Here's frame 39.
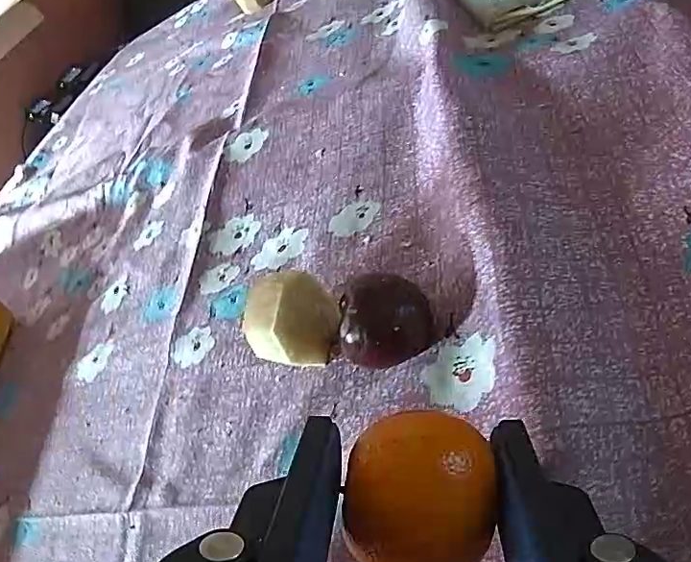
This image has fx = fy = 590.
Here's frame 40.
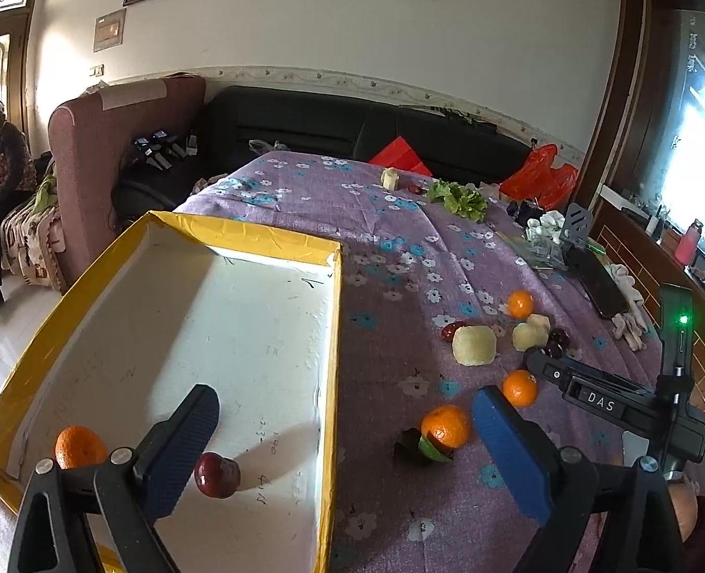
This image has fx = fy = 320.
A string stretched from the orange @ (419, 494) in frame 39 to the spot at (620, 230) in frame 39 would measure 105mm.
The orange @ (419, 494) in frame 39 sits 99mm from the camera.
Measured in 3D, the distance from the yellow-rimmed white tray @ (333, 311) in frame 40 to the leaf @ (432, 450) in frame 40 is 136mm.
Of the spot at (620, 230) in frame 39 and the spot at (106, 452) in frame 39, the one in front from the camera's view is the spot at (620, 230) in frame 39.
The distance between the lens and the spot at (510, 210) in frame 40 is 652mm.
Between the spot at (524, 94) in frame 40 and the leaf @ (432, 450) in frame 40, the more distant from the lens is the spot at (524, 94) in frame 40.
